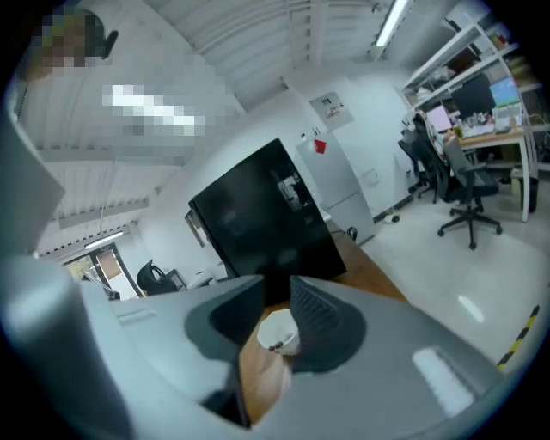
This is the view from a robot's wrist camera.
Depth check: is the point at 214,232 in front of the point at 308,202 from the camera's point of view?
No.
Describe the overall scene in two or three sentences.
A gripper with dark fingers is positioned around a small white cup above a brown wooden surface, with a large black box-like object just beyond it. Behind them is a bright, white-walled room with a pale floor and a ribbed ceiling. On the right are office chairs, a desk with screens and cluttered shelves.
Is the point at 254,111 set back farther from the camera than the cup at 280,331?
Yes.
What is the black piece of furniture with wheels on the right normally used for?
Sitting at a desk
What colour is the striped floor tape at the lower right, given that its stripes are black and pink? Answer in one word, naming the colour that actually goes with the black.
Yellow
